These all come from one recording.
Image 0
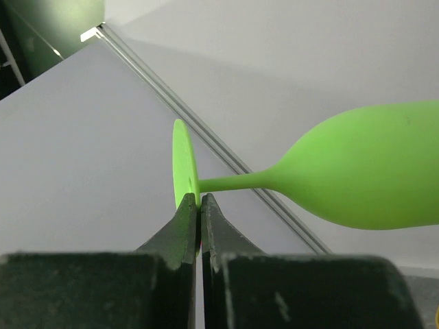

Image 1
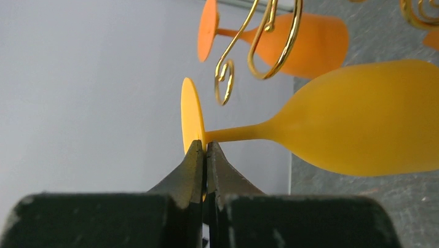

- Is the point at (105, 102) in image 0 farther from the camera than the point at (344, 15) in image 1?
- yes
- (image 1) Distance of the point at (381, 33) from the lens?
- about 49.8 centimeters
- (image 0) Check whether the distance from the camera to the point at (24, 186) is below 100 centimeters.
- yes
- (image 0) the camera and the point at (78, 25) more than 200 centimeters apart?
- no
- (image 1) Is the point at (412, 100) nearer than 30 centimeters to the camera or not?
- yes
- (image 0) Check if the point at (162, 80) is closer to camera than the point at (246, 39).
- no
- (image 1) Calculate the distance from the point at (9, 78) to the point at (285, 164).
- about 81.0 centimeters
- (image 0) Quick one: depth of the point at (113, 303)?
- about 3.1 centimeters
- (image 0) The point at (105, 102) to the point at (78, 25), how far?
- about 67.4 centimeters
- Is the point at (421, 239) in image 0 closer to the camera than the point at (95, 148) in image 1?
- yes
